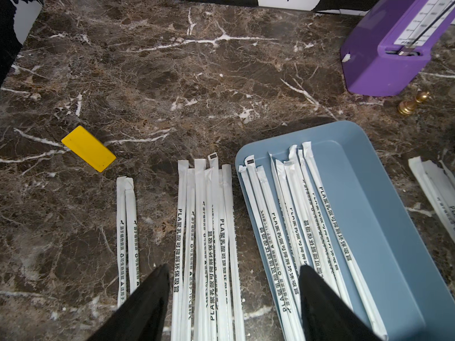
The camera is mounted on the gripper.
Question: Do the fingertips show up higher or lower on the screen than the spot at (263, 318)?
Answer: In the 2D image, the fingertips appear higher than the spot at (263, 318).

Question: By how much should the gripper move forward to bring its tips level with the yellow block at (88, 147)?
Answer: Something like 0.176 meters.

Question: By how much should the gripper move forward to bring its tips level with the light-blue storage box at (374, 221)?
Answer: Something like 0.138 meters.

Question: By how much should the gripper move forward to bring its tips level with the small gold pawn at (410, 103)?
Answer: Something like 0.258 meters.

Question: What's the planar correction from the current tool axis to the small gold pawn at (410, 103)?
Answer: The alignment correction needed for the small gold pawn at (410, 103) in the gripper's frame is 0.296 meters right and 0.031 meters up.

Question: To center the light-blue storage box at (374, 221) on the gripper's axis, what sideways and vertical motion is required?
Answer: Move the gripper 0.199 meters right and 0.094 meters down.

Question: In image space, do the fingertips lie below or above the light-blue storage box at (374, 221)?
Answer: The fingertips appear below the light-blue storage box at (374, 221) in the 2D image.

